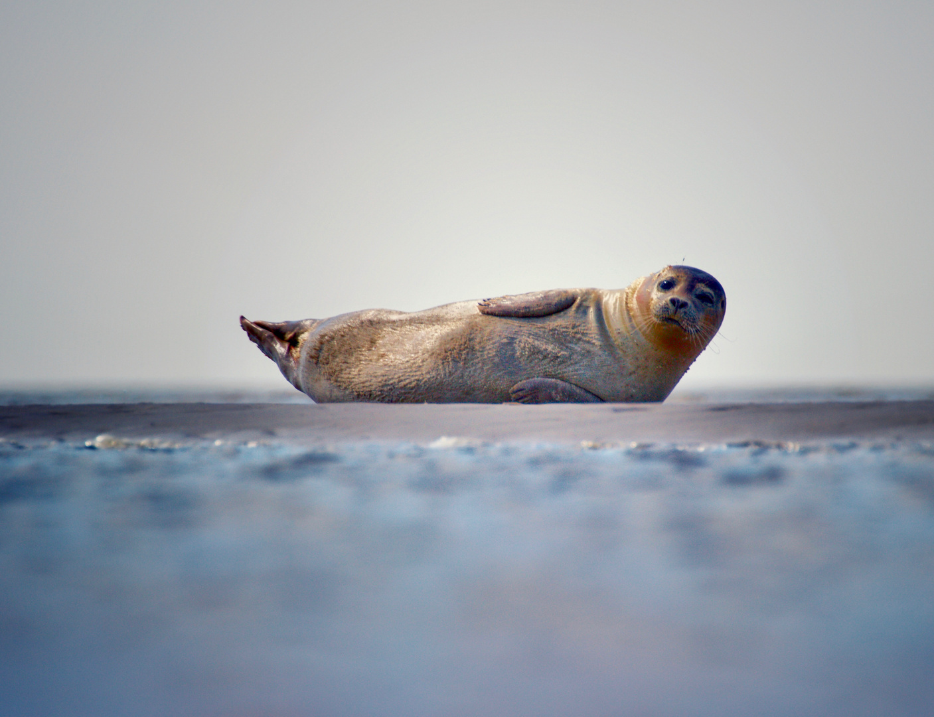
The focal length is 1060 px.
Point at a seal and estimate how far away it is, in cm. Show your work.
Pixel: (505, 344)
Opposite edges: (266, 355), (718, 328)
Span in pixels = √((718 - 266)² + (355 - 328)²) = 453 px
Real span ≈ 128.0 cm
Distance from the camera = focal length · real span / span in pixels = 1060 · 128.0 / 453 = 299.5 cm
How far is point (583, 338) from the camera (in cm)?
297.9
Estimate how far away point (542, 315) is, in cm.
299.5
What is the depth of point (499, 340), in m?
2.942
